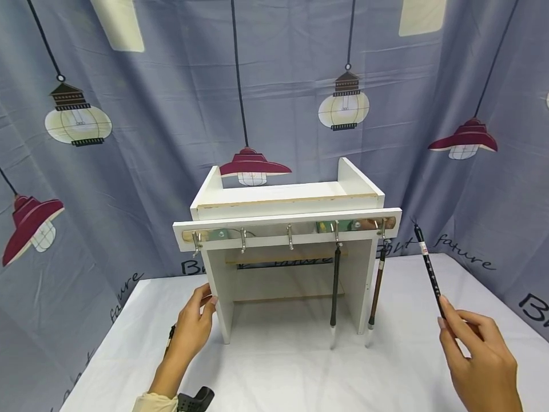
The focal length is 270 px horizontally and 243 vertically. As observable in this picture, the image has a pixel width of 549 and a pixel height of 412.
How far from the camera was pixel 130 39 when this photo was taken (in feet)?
1.72

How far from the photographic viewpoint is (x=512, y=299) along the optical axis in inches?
26.54

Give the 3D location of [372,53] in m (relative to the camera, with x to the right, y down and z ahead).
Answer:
(0.211, -0.367, 0.587)

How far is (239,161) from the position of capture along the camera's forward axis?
689 mm

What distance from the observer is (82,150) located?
607 mm

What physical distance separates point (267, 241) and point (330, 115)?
1.225 ft

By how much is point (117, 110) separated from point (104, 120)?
0.126ft

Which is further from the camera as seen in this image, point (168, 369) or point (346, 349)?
point (346, 349)

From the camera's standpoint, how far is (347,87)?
613 millimetres

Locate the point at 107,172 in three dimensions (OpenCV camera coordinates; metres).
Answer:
(-0.397, -0.089, 0.647)

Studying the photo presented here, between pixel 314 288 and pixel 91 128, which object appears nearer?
pixel 91 128

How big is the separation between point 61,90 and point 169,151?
0.23m

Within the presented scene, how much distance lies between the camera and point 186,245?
46.5 cm

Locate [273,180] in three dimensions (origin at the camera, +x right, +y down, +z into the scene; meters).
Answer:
(-0.002, -0.074, 0.717)

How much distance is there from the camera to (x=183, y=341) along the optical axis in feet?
1.53

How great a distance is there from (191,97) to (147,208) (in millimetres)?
339

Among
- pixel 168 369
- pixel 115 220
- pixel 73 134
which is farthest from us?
pixel 115 220

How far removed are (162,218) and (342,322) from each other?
568 millimetres

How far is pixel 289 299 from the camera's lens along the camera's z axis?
736mm

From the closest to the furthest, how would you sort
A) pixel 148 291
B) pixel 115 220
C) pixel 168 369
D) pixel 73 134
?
1. pixel 168 369
2. pixel 73 134
3. pixel 115 220
4. pixel 148 291

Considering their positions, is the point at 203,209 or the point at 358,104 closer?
the point at 203,209

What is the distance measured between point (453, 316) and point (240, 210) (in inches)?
13.63

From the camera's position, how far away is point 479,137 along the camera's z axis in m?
0.70
